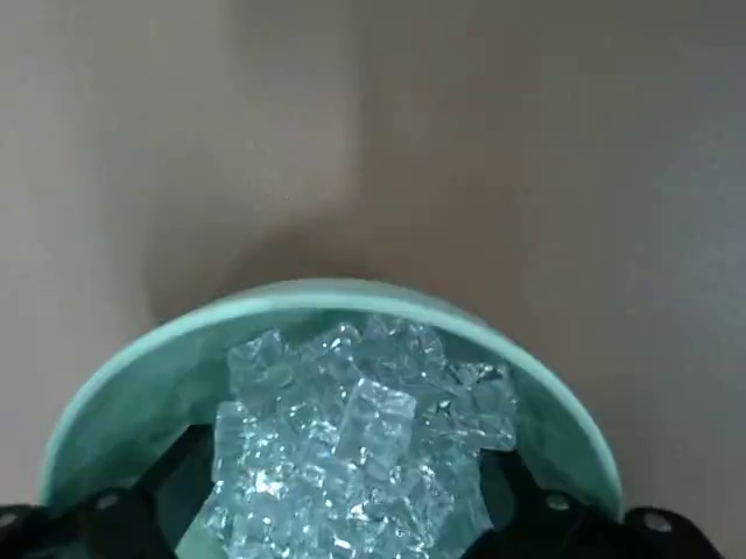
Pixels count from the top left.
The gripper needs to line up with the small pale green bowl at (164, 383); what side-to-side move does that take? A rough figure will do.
left: 5 cm
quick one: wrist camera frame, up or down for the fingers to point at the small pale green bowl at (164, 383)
up
